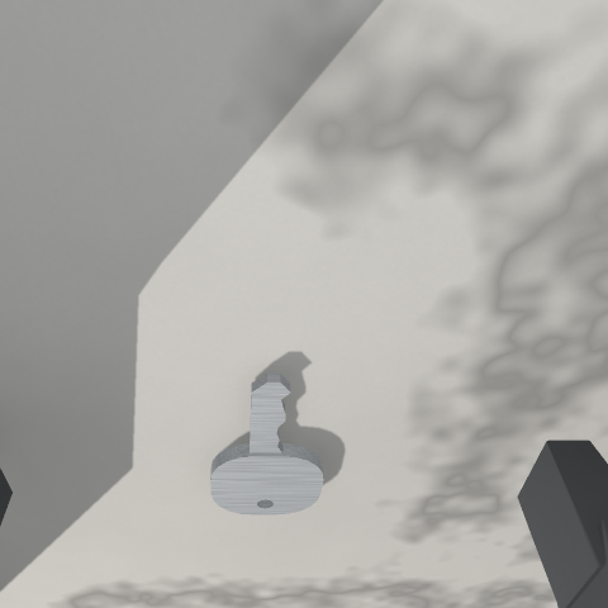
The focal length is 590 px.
**Sideways distance, fingertips to the point at (305, 266), in millimetres?**
6 mm right

**Hey, is the hand aimed at the point at (331, 481) to within about 20 mm?**
No

**you're the gripper. is the key seen at (266, 461) less than 26 mm from your fingertips?**
Yes

**How far away along the pointing direction is the point at (285, 367) from the gripper fingertips, in millimetres?**
12 mm

**Could you work out how far sideways the hand has to go to line up with the point at (285, 367), in millimetres?**
4 mm right

